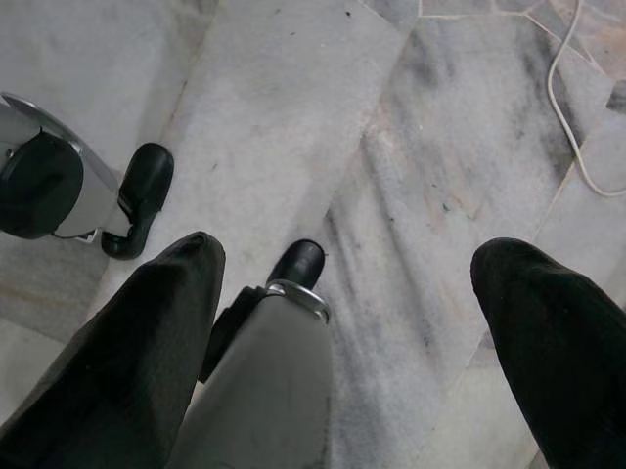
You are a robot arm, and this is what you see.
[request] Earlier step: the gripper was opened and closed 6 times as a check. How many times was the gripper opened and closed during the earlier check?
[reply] It was opened and closed 6 times.
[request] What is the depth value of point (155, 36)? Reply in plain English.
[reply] Roughly 61.5cm.
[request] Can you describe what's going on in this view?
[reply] The camera looks down at a pale grey marble floor with darker streaks. Two dark fingers reach in from the bottom, and grey and black mechanical-looking parts with rounded black ends show at the left and bottom. A thin white cable curves along the floor at the upper right.
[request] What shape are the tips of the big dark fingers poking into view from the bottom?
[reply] They are rounded and taper toward the end.
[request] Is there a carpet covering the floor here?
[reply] No, it's bare marble.
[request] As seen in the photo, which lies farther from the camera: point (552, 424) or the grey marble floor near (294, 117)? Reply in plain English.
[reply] The grey marble floor near (294, 117) lies farther out.
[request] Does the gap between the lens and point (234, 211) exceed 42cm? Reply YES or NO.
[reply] YES
